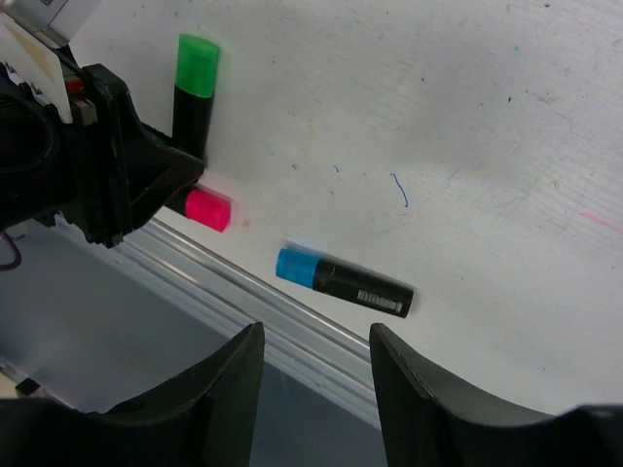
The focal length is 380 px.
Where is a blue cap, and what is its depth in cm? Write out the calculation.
Position in the image: (297, 265)
Edges: (292, 281), (302, 251)
Span in pixels = √((302 − 292)² + (281 − 251)²) = 32 px
Actual span ≈ 2.5 cm
Distance from the camera = focal length × actual span ÷ span in pixels = 380 × 2.5 ÷ 32 = 29.7 cm
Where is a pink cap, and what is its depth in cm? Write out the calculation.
Position in the image: (206, 208)
Edges: (186, 199), (229, 218)
Span in pixels = √((229 − 186)² + (218 − 199)²) = 47 px
Actual span ≈ 3.8 cm
Distance from the camera = focal length × actual span ÷ span in pixels = 380 × 3.8 ÷ 47 = 30.7 cm
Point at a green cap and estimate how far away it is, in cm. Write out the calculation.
Position in the image: (198, 53)
Edges: (194, 94), (199, 38)
Span in pixels = √((199 − 194)² + (94 − 38)²) = 56 px
Actual span ≈ 3.5 cm
Distance from the camera = focal length × actual span ÷ span in pixels = 380 × 3.5 ÷ 56 = 23.8 cm
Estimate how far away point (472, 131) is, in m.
0.213
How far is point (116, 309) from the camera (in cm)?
45.9
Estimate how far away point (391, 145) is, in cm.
23.5
